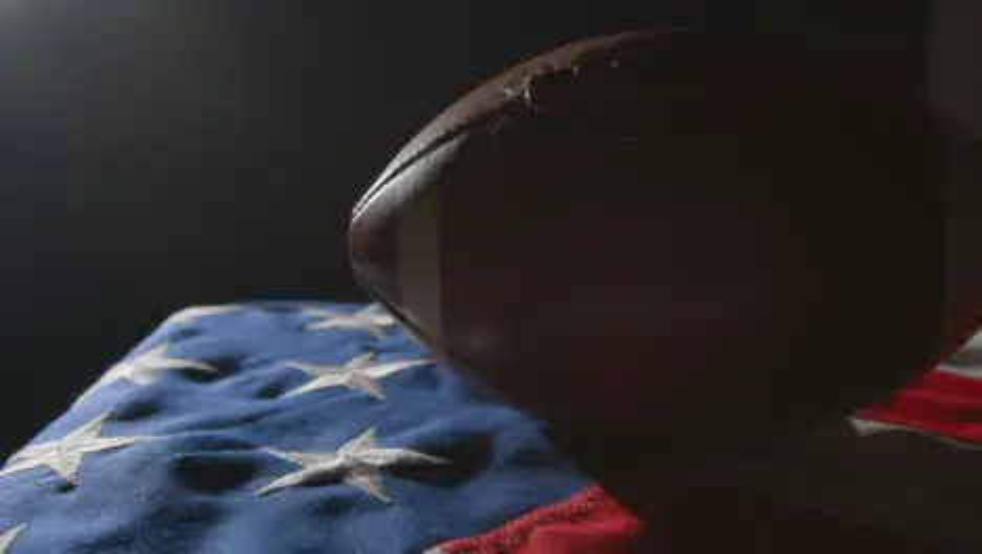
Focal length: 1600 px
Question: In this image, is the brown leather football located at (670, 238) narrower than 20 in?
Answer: yes

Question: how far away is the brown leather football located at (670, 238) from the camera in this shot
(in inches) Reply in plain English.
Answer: Estimated at 23.5 in.

